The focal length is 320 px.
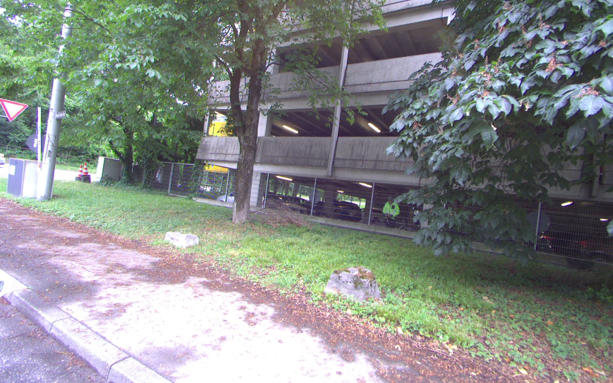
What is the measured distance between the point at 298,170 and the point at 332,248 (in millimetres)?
7200

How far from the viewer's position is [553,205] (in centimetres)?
404

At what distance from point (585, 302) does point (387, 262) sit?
3.05m

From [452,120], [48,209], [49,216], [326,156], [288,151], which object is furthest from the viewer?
[288,151]

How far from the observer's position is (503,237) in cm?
435

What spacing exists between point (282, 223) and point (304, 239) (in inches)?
84.6

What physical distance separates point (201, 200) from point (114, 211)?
21.8ft

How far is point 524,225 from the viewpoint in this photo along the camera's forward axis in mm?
4382

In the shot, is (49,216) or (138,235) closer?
(138,235)

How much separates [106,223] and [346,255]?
234 inches

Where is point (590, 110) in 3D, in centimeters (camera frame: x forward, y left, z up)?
(212, -190, 58)

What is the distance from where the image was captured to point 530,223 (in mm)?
4879

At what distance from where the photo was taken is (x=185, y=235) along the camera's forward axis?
696 centimetres

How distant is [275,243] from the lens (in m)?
6.96

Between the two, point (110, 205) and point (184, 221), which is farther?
point (110, 205)

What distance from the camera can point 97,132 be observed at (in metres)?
14.4

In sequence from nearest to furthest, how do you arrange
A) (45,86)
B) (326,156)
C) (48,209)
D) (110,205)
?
(48,209)
(110,205)
(326,156)
(45,86)

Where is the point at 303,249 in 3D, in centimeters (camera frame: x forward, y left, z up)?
(677, 10, -101)

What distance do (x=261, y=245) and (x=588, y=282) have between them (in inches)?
244

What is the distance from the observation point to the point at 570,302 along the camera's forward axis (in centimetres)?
481

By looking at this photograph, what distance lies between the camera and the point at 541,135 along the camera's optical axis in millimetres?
4222

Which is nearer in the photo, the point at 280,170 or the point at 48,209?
the point at 48,209

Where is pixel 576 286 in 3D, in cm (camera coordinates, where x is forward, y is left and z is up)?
(570, -486, -151)
